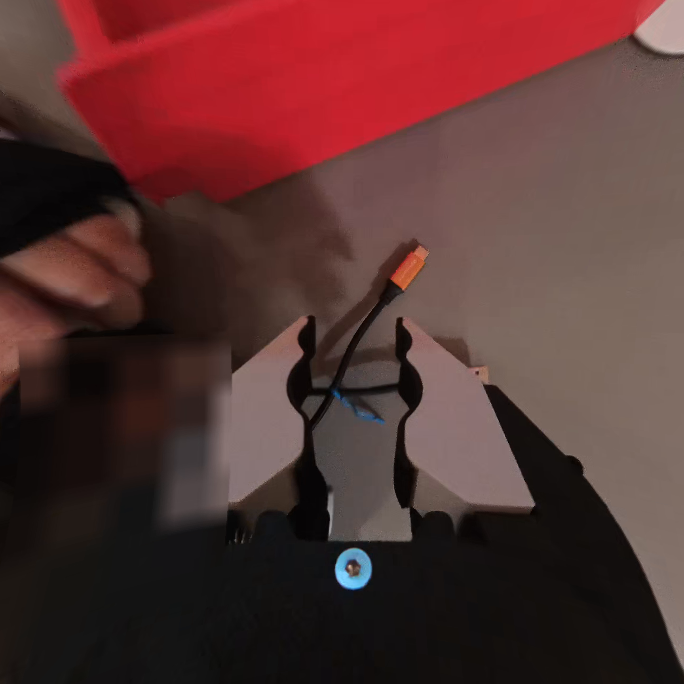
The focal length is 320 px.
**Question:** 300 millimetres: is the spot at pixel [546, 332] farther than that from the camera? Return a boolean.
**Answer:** False

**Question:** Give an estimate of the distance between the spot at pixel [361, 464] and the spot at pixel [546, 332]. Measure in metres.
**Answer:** About 0.133 metres

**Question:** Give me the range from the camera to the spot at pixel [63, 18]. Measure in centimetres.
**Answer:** About 19.5 centimetres

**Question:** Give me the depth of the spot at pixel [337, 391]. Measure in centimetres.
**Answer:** About 17.4 centimetres

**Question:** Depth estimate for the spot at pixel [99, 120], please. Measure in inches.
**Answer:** About 4.1 inches

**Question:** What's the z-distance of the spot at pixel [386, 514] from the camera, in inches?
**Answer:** About 7.2 inches

